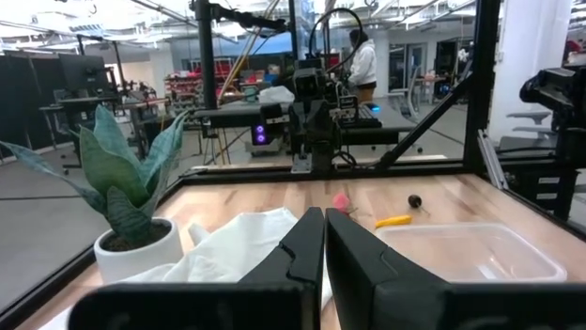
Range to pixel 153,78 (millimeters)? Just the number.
4621
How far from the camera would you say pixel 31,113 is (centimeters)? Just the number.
367.0
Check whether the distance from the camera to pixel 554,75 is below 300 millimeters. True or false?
False.
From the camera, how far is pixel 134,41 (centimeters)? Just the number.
447.9
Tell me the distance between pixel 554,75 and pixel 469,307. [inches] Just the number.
38.6
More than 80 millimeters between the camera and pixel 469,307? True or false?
False.
